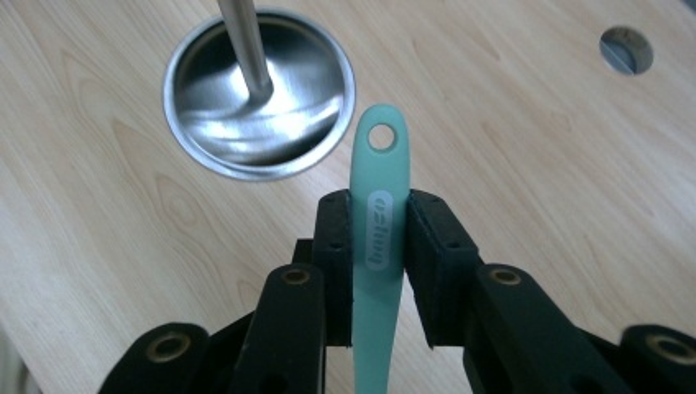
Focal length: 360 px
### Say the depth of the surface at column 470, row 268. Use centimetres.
7.5 cm

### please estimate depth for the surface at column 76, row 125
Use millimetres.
260 mm

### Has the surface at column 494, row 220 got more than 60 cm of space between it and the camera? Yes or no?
No

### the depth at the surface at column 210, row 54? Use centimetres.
28.0 cm

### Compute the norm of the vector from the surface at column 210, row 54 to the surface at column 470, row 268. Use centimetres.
27.6 cm

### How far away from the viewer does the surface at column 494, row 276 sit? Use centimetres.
7.1 cm

